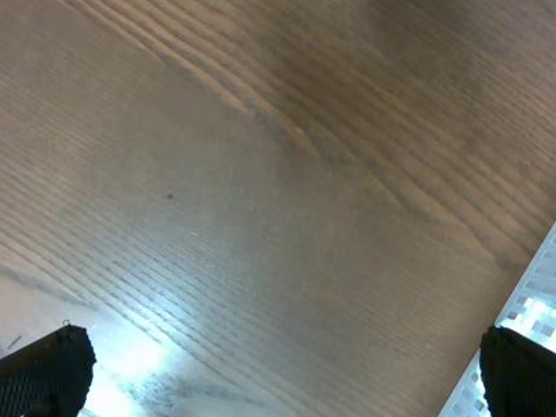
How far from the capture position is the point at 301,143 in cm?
31.3

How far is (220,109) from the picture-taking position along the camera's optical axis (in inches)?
12.15

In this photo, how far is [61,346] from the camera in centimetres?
8.6

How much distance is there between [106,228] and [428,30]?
0.942ft

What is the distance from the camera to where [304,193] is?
31.4 cm

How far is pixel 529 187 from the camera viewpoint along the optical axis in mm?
326

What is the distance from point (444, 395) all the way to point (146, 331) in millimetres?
235

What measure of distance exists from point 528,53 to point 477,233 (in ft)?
0.490

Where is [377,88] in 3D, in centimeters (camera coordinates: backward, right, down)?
(-31.6, 7.6, -9.2)

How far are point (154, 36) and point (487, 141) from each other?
267mm

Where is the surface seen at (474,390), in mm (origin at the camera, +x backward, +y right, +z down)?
(-301, 143, 133)

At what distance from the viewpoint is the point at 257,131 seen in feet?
1.019

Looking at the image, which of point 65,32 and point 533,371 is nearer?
point 533,371

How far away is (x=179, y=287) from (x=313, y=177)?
0.424ft

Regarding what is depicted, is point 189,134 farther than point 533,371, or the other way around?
point 189,134

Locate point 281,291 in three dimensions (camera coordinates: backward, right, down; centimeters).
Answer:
(-31.4, 0.3, 6.2)

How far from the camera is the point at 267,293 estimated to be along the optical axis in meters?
0.314

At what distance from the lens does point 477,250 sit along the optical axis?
0.324 m

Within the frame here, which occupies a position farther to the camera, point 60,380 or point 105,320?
point 105,320

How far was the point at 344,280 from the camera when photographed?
12.49 inches

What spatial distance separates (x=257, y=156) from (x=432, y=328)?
19.0 centimetres
